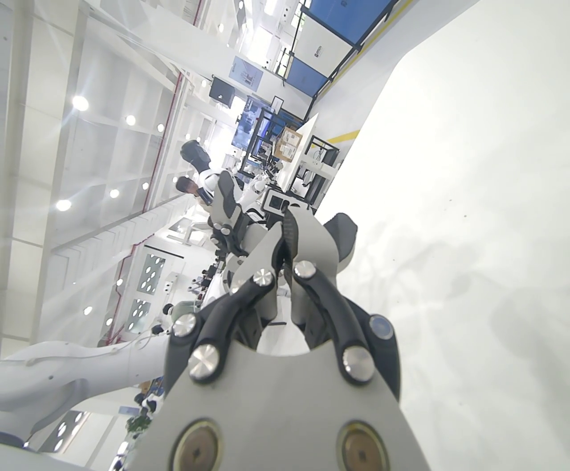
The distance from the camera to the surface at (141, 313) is 4.96 meters.
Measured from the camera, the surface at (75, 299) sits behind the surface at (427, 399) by 3.70 meters.
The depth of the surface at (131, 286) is 4.90 meters.
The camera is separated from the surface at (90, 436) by 3.75 meters.
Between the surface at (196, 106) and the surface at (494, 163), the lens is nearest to the surface at (494, 163).
